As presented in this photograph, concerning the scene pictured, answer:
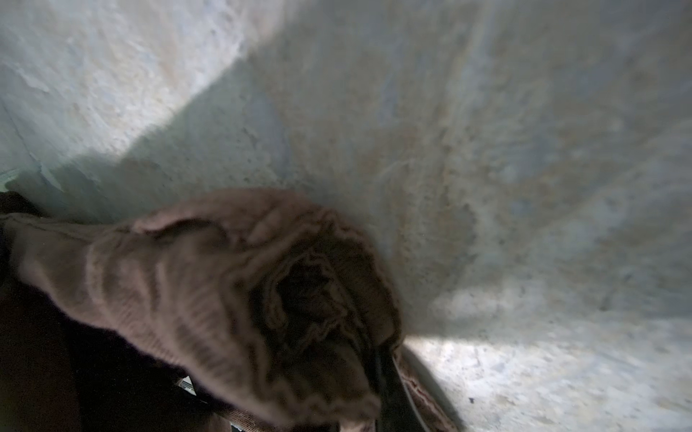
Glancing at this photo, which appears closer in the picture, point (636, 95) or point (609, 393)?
point (636, 95)

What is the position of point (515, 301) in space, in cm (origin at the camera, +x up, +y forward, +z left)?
(-2.1, 6.1, -4.0)

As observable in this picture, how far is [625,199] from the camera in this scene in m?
0.040

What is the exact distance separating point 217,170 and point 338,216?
0.044 metres

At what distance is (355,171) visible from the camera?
5.8cm

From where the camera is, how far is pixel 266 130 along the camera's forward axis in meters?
0.061

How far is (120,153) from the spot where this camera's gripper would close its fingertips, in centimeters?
11.7

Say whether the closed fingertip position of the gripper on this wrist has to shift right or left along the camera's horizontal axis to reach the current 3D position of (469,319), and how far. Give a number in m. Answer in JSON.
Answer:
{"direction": "right", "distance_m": 0.034}

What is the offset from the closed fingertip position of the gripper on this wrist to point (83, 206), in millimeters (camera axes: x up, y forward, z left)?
(54, 53, 164)

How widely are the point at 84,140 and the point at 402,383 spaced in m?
0.150

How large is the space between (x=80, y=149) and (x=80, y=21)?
6.7 cm

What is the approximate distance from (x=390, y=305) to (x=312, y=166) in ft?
0.148

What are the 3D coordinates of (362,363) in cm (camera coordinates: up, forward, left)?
(-4.2, 7.3, -0.2)

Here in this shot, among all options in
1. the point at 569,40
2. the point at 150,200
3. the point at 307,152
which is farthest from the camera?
the point at 150,200

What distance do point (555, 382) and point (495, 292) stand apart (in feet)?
0.126

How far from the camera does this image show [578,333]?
0.059 m

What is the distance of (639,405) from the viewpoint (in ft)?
0.211

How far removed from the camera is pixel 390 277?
0.074 m

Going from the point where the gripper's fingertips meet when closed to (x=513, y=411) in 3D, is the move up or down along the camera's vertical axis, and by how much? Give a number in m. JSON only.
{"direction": "down", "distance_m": 0.019}

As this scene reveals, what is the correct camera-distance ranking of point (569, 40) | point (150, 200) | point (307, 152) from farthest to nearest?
point (150, 200)
point (307, 152)
point (569, 40)

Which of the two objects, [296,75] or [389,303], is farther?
[389,303]

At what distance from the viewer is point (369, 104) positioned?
4.8 cm

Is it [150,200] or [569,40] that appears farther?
[150,200]

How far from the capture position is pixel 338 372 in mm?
66

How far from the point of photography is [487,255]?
0.057 metres

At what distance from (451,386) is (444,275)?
6.0 centimetres

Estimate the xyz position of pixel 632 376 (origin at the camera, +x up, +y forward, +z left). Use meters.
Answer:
(-0.038, 0.060, -0.069)
